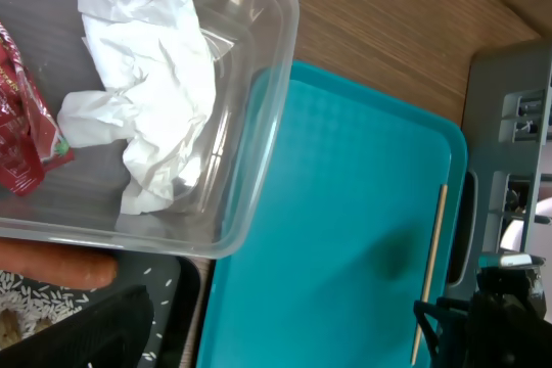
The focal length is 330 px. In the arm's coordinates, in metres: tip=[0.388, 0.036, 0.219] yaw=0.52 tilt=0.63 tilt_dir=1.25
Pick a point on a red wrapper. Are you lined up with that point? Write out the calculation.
Red wrapper: pixel (27, 149)
Spot straight below the gripper: (188, 210)
Error right in the picture ≈ -0.104 m
Error up in the picture ≈ 0.048 m
Picture right, in the arm's axes = (cos(yaw), sin(yaw)) = (cos(0.52), sin(0.52)) = (0.868, 0.497)
Picture up, in the arm's axes = (-sin(yaw), cos(yaw)) = (-0.497, 0.868)
Move = error right × picture right + error up × picture up = -0.104 × (0.868, 0.497) + 0.048 × (-0.497, 0.868) = (-0.114, -0.010) m
New position = tip + move = (0.388, 0.036) + (-0.114, -0.010) = (0.274, 0.026) m
Distance to move = √((-0.114)² + (-0.010)²) = 0.114 m
Lined up (within 0.02 m)? 0.114 ≥ 0.02, so no
